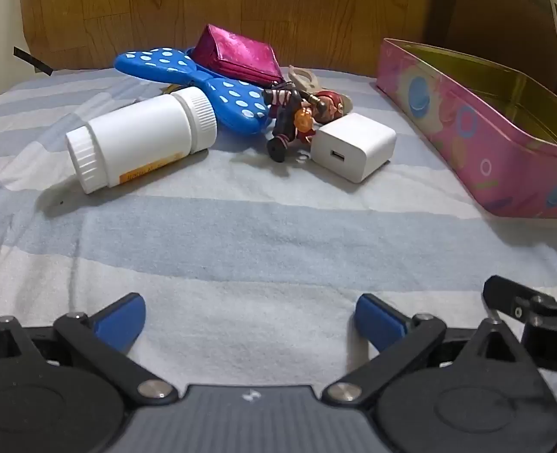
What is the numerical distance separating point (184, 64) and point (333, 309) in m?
0.269

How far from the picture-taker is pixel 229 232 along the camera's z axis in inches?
8.10

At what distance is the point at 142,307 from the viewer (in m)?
0.141

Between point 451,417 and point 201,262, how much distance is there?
15.9 cm

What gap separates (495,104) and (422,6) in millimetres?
205

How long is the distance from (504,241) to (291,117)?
20.3 cm

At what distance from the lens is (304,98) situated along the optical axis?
0.262 meters

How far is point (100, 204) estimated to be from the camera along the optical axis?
0.217 m

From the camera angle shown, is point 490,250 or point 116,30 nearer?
point 490,250

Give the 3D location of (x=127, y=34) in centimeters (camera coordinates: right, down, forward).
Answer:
(-26.1, -34.4, 45.9)

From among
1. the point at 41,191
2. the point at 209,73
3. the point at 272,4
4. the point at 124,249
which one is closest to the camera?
the point at 124,249

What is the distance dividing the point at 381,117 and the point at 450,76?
198mm

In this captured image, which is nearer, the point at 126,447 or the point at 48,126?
the point at 126,447

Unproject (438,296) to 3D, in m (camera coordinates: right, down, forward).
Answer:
(0.098, 0.042, 0.177)

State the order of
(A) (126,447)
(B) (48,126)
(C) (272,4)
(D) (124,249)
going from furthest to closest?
1. (C) (272,4)
2. (B) (48,126)
3. (D) (124,249)
4. (A) (126,447)

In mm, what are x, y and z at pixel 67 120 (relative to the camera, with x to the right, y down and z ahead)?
(-262, -135, 331)

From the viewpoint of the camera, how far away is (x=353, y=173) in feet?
0.817

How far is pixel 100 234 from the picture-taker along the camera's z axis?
0.641ft

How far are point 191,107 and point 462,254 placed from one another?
0.231m

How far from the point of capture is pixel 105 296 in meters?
0.162

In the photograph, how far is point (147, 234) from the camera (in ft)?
0.653

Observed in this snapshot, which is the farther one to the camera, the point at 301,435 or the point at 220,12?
the point at 220,12

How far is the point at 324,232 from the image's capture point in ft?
0.693
